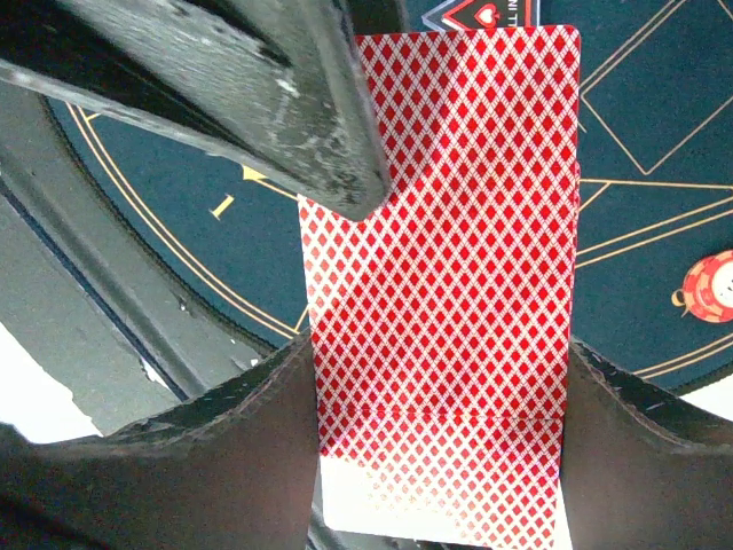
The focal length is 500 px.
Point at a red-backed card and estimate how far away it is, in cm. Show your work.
Pixel: (440, 280)
Edge pixels: (308, 287), (572, 287)
Apparent size = 572 - 308 = 264 px
Physical size ~ 6.2 cm
Depth = focal length * physical size / apparent size = 500 * 6.2 / 264 = 11.7 cm
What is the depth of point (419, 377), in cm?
12.0
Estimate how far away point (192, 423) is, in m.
0.077
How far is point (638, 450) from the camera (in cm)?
7.3
